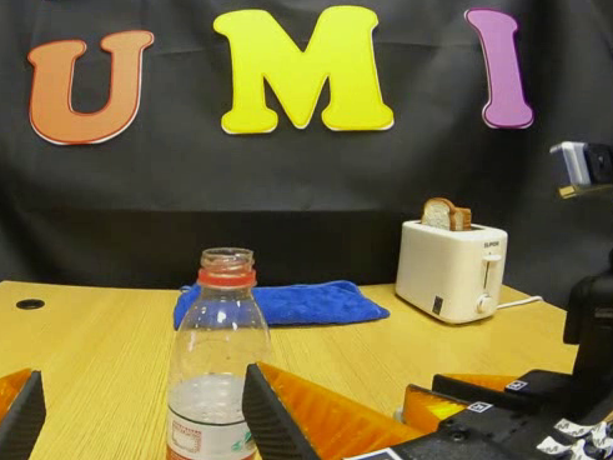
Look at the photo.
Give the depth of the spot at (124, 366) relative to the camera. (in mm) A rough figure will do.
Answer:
About 386 millimeters
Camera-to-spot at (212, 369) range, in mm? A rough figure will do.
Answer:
About 171 millimeters
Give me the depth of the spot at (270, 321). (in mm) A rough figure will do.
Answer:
About 557 millimeters
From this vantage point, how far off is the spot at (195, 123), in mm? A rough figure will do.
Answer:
About 682 millimeters
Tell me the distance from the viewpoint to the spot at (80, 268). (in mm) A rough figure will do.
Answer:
About 678 millimeters
